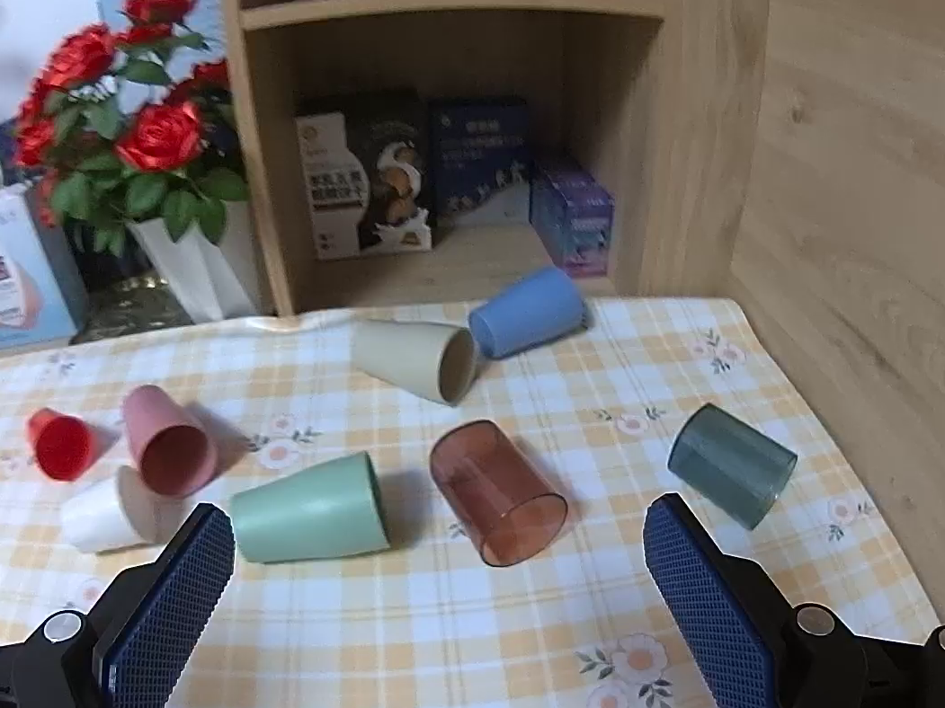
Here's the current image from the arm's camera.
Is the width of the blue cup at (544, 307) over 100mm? No.
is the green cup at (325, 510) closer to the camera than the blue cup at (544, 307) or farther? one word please closer
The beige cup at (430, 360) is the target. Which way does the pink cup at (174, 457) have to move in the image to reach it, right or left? right
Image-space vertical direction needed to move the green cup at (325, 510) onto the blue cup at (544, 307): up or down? up
